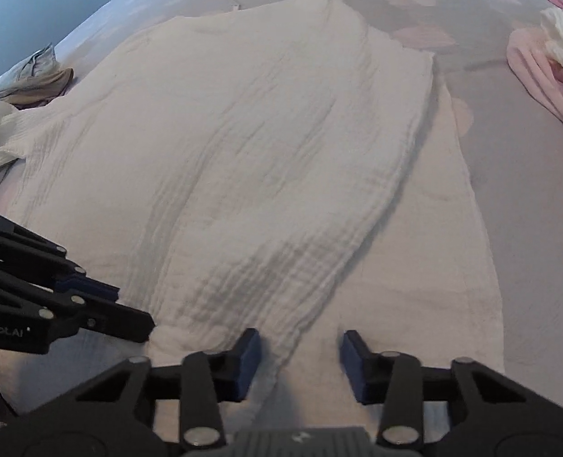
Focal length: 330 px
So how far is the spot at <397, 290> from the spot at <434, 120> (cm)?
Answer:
about 14.3cm
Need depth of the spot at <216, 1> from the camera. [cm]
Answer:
about 54.7cm
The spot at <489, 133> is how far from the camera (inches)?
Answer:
about 8.4in
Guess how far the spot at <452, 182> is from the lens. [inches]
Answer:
about 7.7in
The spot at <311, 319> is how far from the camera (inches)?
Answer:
about 6.6in
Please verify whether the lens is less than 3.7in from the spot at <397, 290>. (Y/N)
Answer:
N
